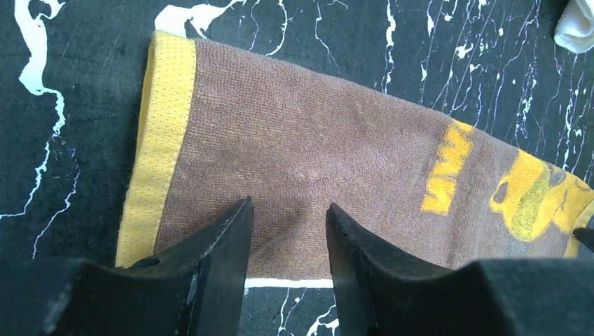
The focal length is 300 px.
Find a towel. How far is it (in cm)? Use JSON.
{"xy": [260, 129], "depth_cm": 14.1}
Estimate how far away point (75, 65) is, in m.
0.119
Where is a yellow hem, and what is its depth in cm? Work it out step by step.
Pixel: (167, 87)
Endpoints: (137, 148), (178, 155)
Span in pixels = √((178 − 137)² + (155 − 148)²) = 42 px
Actual span ≈ 1.6 cm
Depth = focal length × actual span ÷ span in pixels = 300 × 1.6 ÷ 42 = 11.4 cm
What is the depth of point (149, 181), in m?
0.122
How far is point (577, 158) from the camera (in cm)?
36.2
